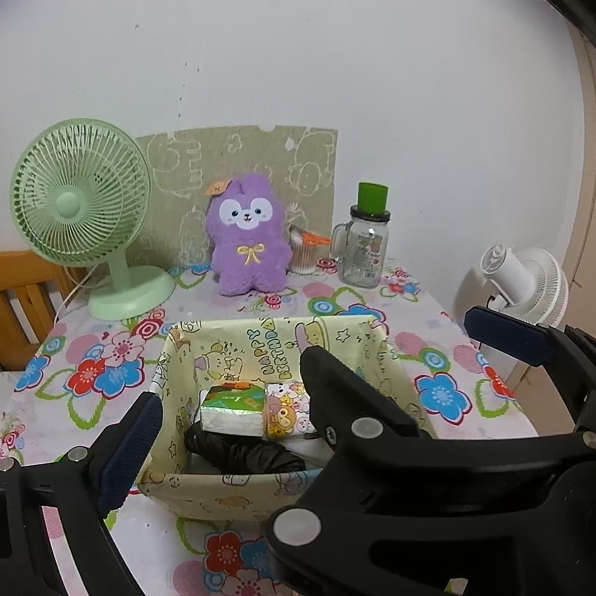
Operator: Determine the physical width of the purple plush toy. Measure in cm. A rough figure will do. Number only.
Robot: 12
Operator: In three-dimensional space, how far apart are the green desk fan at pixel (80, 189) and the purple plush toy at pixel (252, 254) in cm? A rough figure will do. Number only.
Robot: 28
